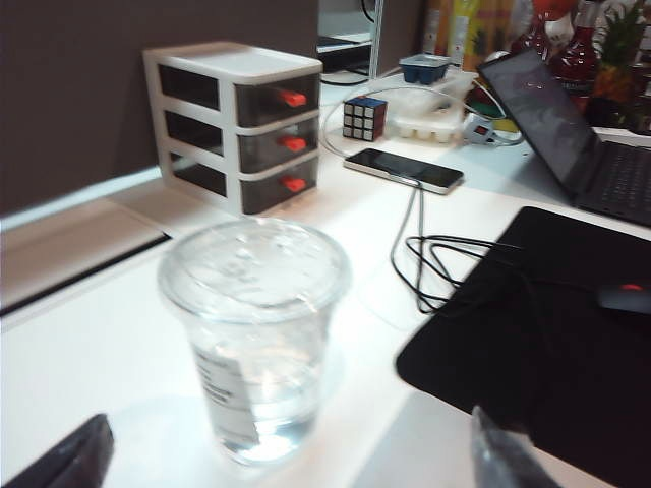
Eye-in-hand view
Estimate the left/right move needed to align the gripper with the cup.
1.1 inches to the left

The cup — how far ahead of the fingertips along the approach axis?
3.7 inches

